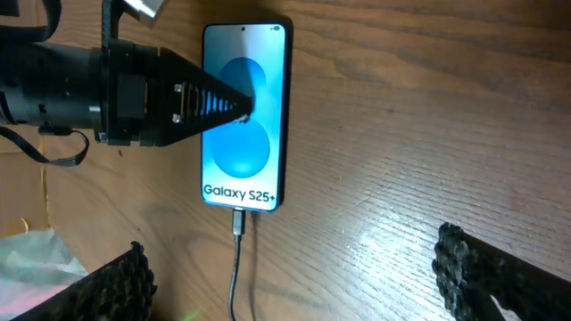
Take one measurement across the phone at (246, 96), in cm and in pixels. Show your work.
Real size ~ 16.4 cm
Opposite edges: (245, 208), (247, 23)
Size in pixels = sqrt((247 - 245)**2 + (208 - 23)**2) = 185 px
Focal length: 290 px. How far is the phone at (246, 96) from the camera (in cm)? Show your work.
Depth = focal length * real size / size in pixels = 290 * 16.4 / 185 = 25.7 cm
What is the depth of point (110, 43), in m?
0.17
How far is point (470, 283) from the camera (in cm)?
7.2
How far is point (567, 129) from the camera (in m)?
0.14
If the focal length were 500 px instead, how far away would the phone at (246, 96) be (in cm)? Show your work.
Depth = focal length * real size / size in pixels = 500 * 16.4 / 185 = 44.3 cm
